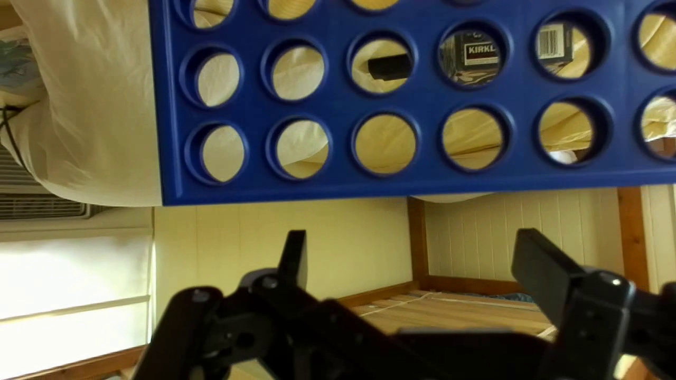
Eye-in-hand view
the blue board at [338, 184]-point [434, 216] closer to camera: The blue board at [338, 184].
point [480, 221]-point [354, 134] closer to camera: Point [354, 134].
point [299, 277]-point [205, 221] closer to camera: Point [299, 277].
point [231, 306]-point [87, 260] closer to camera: Point [231, 306].
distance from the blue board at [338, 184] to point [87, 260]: 125.2 cm.
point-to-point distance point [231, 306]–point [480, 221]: 194.1 cm.
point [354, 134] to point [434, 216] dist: 206.9 cm.
